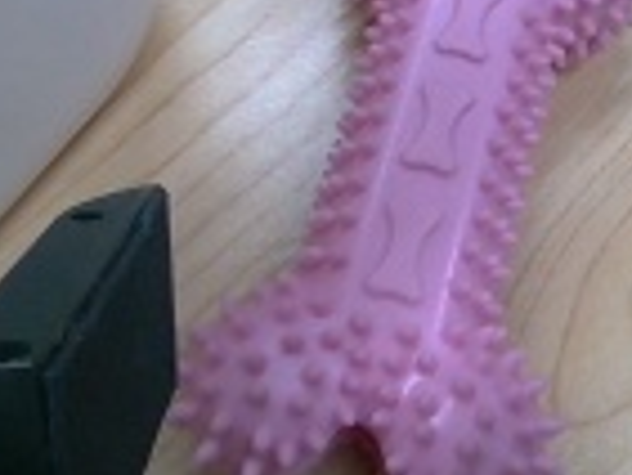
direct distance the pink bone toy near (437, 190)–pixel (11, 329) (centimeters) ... 8.2
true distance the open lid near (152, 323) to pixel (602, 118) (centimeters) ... not found
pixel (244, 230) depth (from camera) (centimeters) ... 17.6
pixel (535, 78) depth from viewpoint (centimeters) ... 15.7
